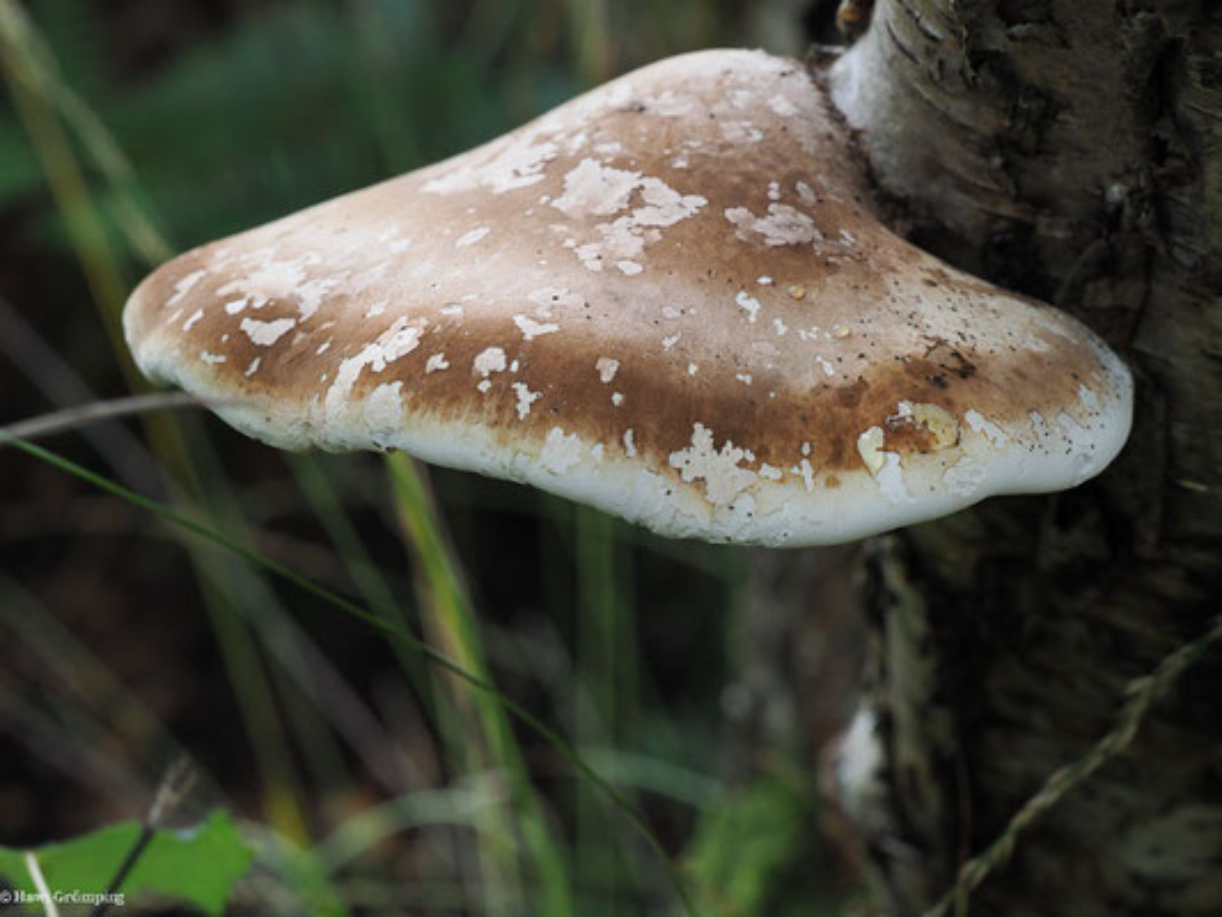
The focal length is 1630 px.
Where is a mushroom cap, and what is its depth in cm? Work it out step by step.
Pixel: (647, 326)
Endpoints: (152, 278), (1122, 367)
Apparent span = √((1122 - 152)² + (367 - 278)²) = 974 px
Actual span ≈ 15.0 cm
Distance from the camera = focal length × actual span / apparent span = 1630 × 15.0 / 974 = 25.1 cm
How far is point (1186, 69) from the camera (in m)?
0.242
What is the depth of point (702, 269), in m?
0.252
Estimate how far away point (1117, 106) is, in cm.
25.4
